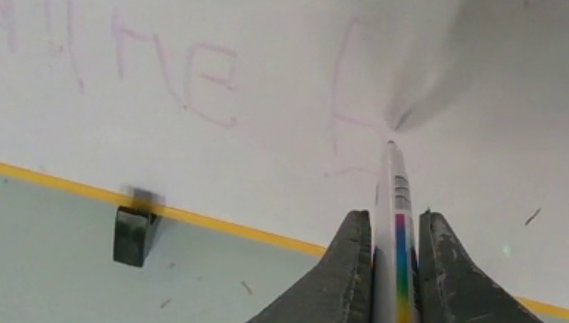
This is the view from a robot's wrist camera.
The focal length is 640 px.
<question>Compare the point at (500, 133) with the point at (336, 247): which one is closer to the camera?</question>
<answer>the point at (336, 247)</answer>
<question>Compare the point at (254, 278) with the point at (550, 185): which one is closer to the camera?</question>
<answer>the point at (550, 185)</answer>
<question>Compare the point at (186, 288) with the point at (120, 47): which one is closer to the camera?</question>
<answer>the point at (120, 47)</answer>
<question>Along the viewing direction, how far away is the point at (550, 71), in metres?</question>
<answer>0.200 m</answer>
